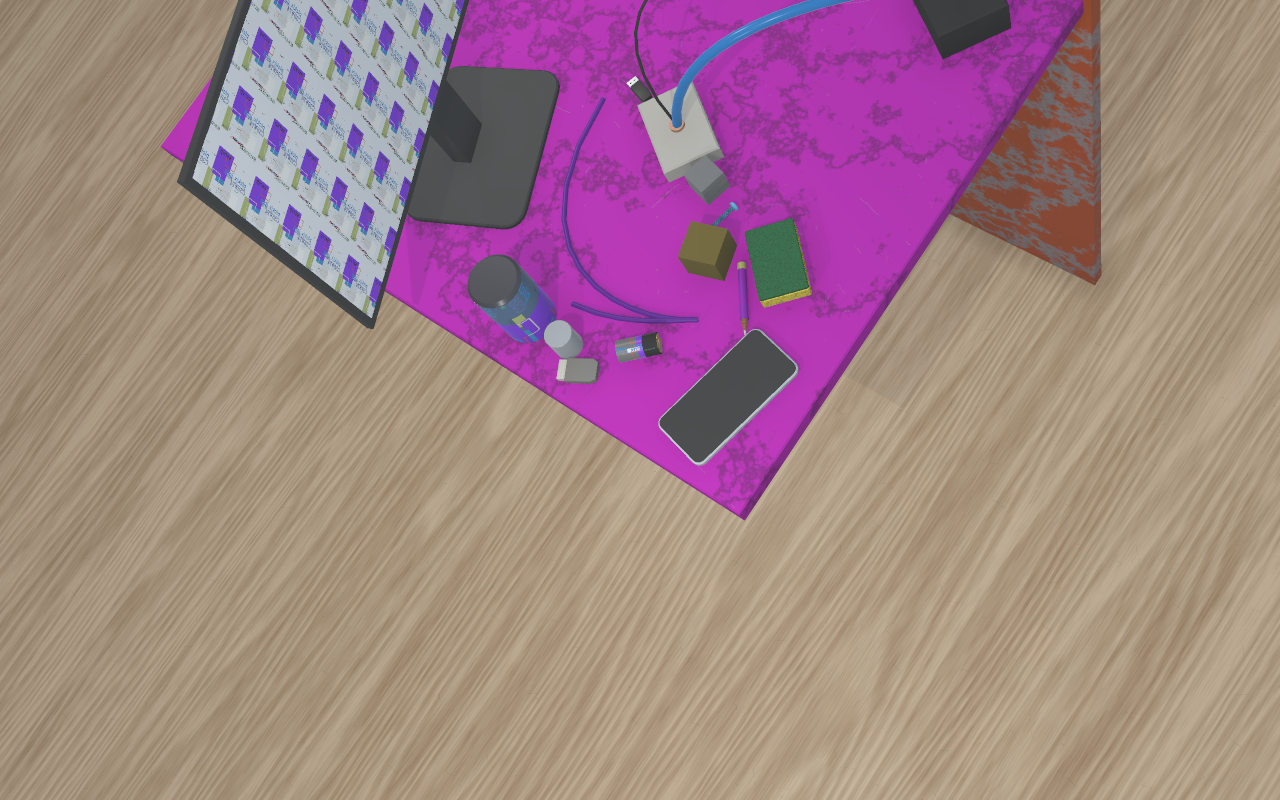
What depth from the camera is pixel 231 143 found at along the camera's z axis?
134.7cm

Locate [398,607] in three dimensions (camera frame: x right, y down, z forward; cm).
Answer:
(-43.8, 37.7, 259.9)

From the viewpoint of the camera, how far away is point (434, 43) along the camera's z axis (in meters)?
1.671

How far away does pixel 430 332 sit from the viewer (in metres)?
2.763

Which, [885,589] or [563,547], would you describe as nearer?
[885,589]

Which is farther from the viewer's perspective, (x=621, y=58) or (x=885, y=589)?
(x=885, y=589)

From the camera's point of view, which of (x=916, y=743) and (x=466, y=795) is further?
(x=466, y=795)

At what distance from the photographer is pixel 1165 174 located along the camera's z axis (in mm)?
2430

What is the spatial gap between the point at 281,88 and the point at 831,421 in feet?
4.284

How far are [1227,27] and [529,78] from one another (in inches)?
53.14

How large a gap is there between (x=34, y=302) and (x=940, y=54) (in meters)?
2.180

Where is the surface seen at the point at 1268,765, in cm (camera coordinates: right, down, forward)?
(92.3, 53.7, 210.3)

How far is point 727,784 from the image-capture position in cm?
232.6

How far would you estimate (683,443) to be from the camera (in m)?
1.610

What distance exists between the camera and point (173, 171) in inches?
121.30

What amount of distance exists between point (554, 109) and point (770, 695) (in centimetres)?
105.9

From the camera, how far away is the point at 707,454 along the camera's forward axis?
1598 mm
